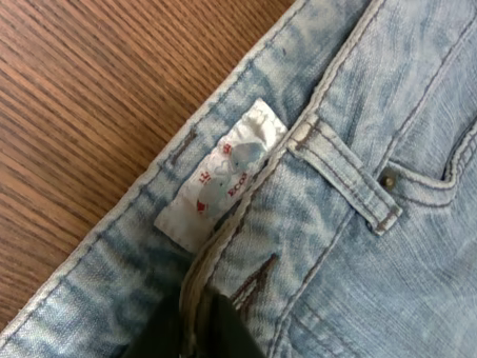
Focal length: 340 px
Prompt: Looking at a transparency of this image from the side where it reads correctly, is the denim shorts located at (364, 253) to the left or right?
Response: Right

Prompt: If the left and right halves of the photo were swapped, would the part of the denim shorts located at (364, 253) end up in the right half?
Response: No

